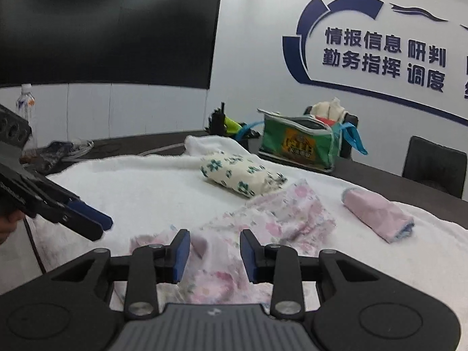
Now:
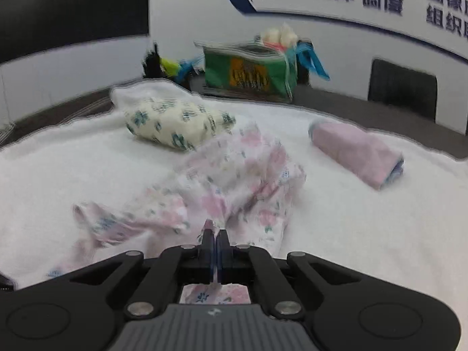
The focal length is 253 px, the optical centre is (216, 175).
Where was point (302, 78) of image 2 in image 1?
[345, 150]
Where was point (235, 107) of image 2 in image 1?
[285, 169]
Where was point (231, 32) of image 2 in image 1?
[284, 99]
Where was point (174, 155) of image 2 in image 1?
[237, 198]
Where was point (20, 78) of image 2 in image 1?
[85, 101]
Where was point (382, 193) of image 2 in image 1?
[391, 245]
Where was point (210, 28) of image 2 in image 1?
[266, 91]
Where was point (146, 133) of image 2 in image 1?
[216, 178]
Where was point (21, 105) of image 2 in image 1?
[81, 126]
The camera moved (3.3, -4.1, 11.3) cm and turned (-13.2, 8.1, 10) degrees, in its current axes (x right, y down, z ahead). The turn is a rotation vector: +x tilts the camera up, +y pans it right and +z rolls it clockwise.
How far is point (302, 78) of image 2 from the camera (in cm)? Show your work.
In image 1: (345, 150)
Lens distortion: too large to triangulate
Depth ≈ 160.8 cm
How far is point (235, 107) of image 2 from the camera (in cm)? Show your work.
In image 1: (285, 169)
Lens distortion: small
With the camera's turn undone = (285, 169) rotated by (13.2, -8.1, -10) degrees = (242, 101)
Shift in x = 242 - 235 = 7 px, too small to triangulate
Depth ≈ 58.0 cm
